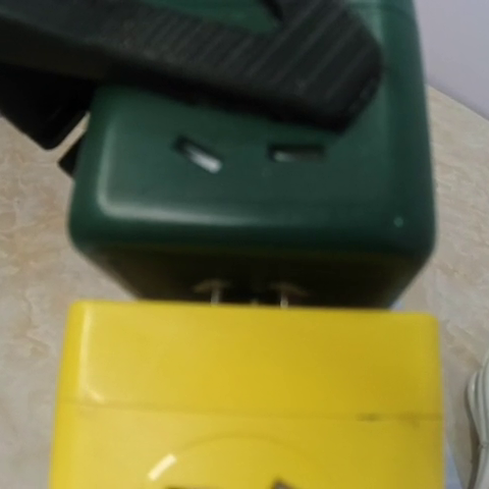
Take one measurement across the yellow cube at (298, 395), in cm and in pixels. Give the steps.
True span ≈ 5.6 cm
Endpoints: (57, 395), (442, 395)
Span in pixels = 442 − 57 = 385 px
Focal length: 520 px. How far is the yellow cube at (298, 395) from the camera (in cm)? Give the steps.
Depth = focal length × true span / span in pixels = 520 × 5.6 / 385 = 7.6 cm
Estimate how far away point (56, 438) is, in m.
0.070
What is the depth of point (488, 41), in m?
0.584
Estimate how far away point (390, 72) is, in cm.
7.3
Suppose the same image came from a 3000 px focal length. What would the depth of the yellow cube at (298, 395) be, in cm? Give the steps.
Depth = focal length × true span / span in pixels = 3000 × 5.6 / 385 = 43.6 cm
